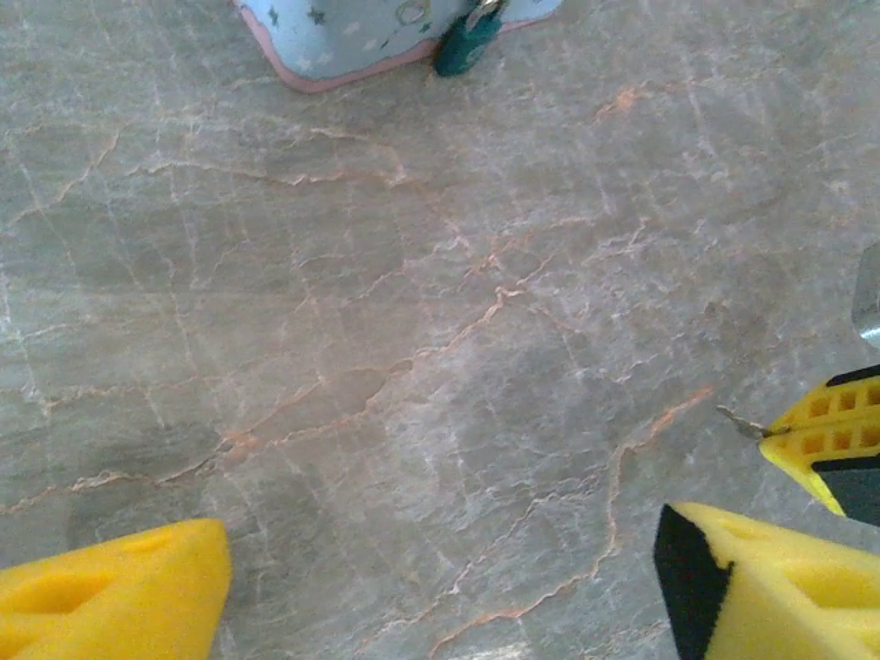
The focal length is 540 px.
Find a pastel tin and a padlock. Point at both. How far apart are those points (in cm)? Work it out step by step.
Pastel tin: at (344, 41), depth ≈ 19.6 cm
Padlock: at (465, 39), depth ≈ 23.1 cm
Gap across the image ≈ 5.0 cm
Depth gap = 23.1 − 19.6 = 3.5 cm
Total distance = √(gap across the image² + depth gap²) = √(5.0² + 3.5²) = 6.1 cm
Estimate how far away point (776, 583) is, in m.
0.065
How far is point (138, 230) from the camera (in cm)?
18.2
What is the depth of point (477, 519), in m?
0.214
